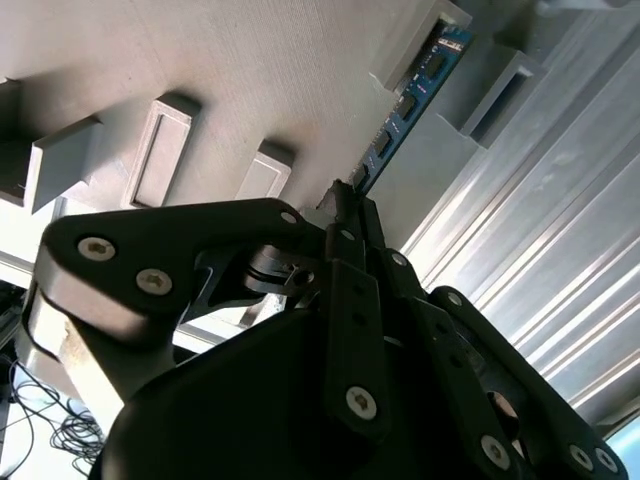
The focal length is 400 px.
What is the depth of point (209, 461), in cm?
5.3
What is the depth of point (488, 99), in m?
0.15
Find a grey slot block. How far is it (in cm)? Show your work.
Pixel: (172, 114)
Endpoints: (139, 147), (179, 161)
Size in the image = sqrt((179 - 139)^2 + (161 - 147)^2) = 42 px
True size: about 1.8 cm
Depth = focal length * true size / size in the image = 400 * 1.8 / 42 = 17.1 cm
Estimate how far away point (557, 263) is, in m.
0.22
